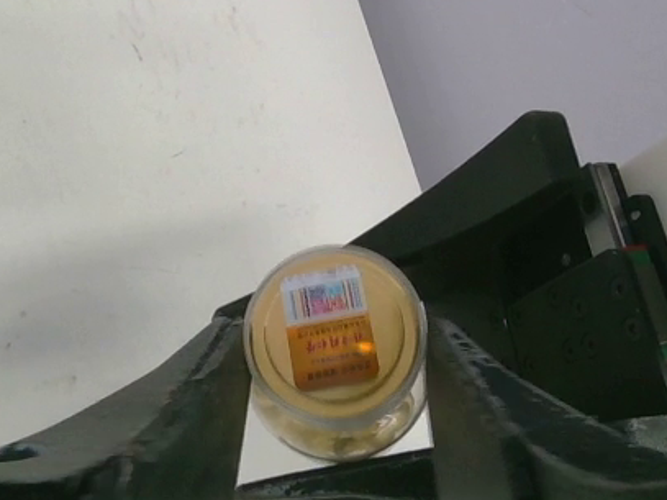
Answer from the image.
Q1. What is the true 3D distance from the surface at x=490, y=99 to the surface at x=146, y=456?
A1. 596 millimeters

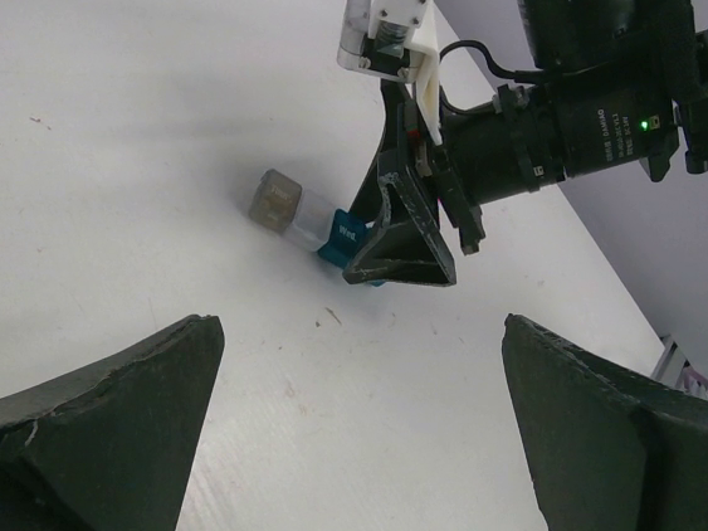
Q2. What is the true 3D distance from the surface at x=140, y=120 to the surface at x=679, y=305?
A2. 710 millimeters

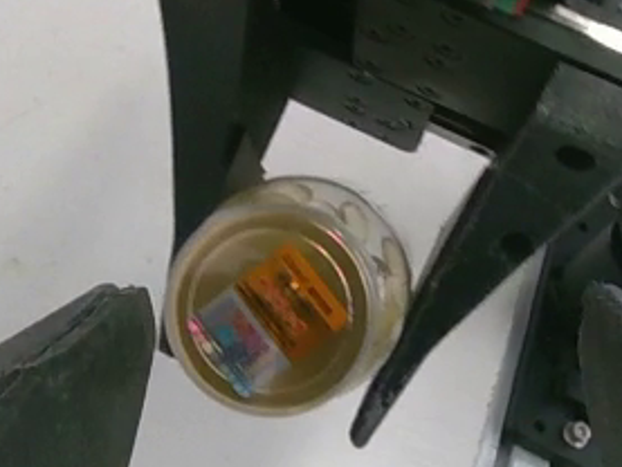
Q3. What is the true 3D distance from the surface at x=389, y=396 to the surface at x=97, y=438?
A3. 109 millimeters

